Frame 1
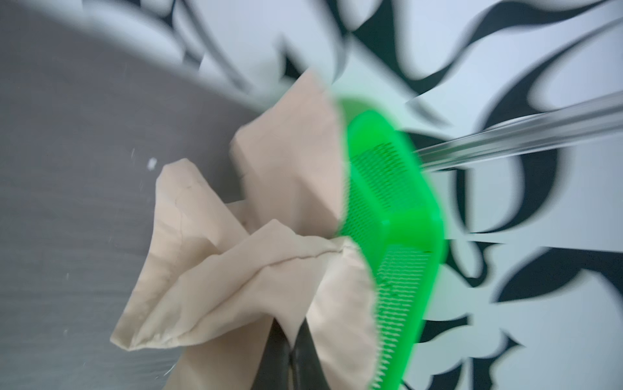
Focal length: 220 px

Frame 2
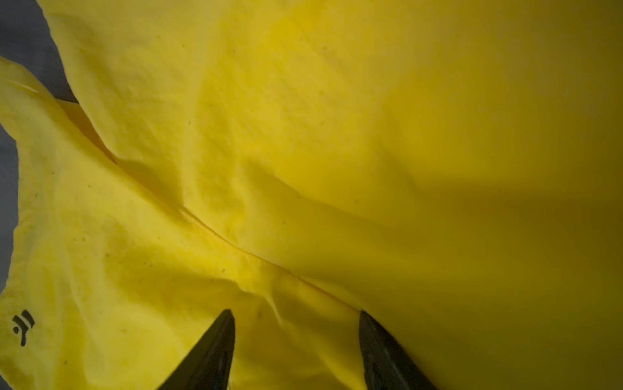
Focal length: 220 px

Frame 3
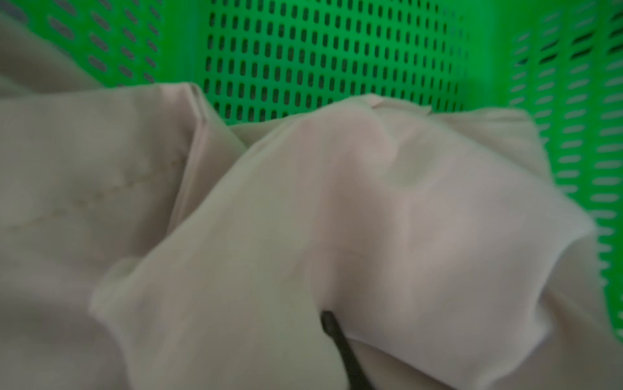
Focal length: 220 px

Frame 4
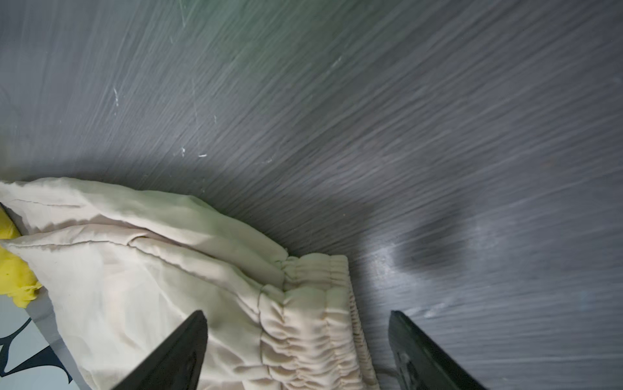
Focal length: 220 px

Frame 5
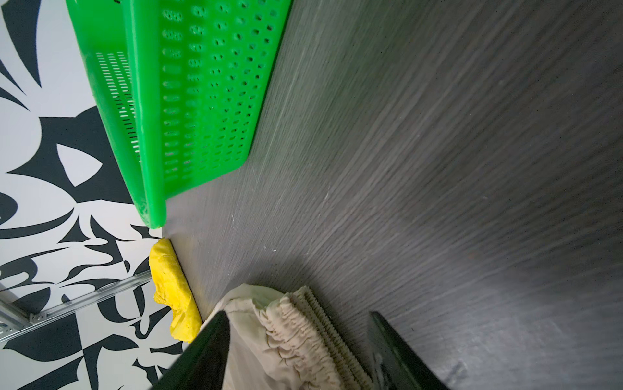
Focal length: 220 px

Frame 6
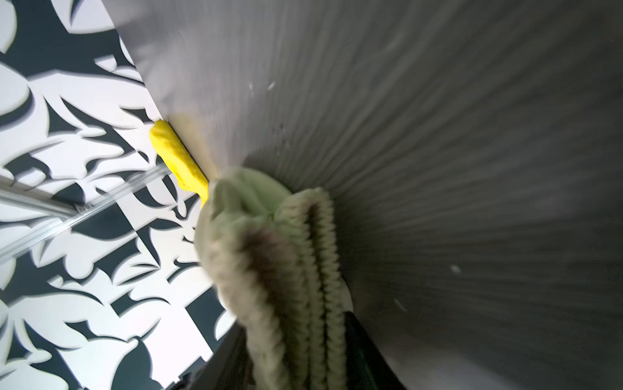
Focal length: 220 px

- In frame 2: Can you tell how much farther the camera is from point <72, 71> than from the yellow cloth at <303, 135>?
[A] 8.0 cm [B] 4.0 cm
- [B]
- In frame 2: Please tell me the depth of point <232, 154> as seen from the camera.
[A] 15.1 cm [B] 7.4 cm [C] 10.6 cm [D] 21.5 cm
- [C]
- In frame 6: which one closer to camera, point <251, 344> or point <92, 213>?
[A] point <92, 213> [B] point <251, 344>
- [B]
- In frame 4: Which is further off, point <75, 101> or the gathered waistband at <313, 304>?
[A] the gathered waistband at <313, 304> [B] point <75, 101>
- [B]
